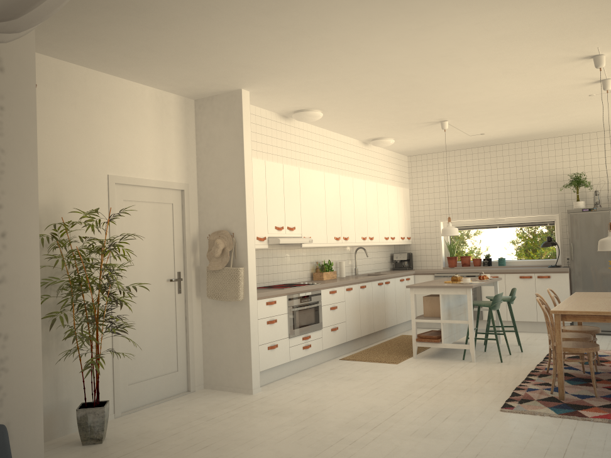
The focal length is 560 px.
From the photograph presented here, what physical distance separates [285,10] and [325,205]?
3698 mm

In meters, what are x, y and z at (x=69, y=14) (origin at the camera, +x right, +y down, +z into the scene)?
(-1.51, -1.38, 3.58)

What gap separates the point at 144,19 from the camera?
146 inches

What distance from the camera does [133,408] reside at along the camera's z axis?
15.9 feet

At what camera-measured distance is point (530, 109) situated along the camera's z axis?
6620mm

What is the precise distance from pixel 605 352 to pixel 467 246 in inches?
123

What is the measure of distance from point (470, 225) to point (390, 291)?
6.91 feet

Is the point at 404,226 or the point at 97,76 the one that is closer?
the point at 97,76

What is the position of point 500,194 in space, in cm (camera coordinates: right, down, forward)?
(310, -55, 886)

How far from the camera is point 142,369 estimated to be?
4.95m

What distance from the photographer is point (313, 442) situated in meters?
3.85

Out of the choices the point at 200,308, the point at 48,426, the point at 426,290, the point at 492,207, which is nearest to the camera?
the point at 48,426

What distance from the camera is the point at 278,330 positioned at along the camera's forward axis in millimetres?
5728

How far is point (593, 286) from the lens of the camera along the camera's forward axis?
7681 millimetres

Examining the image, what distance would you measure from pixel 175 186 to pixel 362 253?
406 cm

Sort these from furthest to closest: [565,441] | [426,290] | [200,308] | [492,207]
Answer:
[492,207] > [426,290] > [200,308] > [565,441]

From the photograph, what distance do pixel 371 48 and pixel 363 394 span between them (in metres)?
3.01

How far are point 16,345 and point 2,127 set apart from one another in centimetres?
85

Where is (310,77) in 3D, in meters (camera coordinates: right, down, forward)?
(0.05, -1.38, 5.07)

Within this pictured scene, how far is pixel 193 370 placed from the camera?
5425mm

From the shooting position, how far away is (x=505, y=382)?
5288 millimetres

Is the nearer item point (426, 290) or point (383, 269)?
point (426, 290)

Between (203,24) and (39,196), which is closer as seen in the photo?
(203,24)
